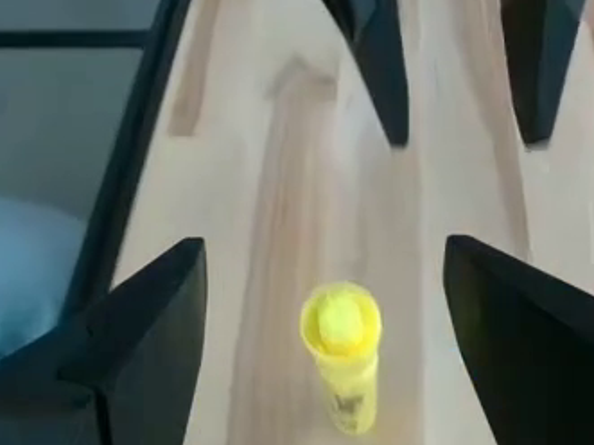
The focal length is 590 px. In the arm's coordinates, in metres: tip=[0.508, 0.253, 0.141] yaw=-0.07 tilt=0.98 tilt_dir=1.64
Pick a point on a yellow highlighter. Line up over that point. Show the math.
Yellow highlighter: at (343, 361)
Where the gripper would land: (349, 313)
Gap right in the picture ≈ -0.003 m
Gap up in the picture ≈ -0.007 m
Picture right, in the arm's axes = (cos(yaw), sin(yaw)) = (cos(-0.07), sin(-0.07)) = (0.998, -0.070)
Picture up, in the arm's axes = (-sin(yaw), cos(yaw)) = (0.070, 0.998)
Move = gap right × picture right + gap up × picture up = -0.003 × (0.998, -0.070) + (-0.007) × (0.070, 0.998) = (-0.003, -0.007) m
Target = tip + move = (0.508, 0.253) + (-0.003, -0.007) = (0.505, 0.246) m
Distance to move = √((-0.003)² + (-0.007)²) = 0.008 m
Already lined up (within 0.02 m)? 0.008 < 0.02, so yes
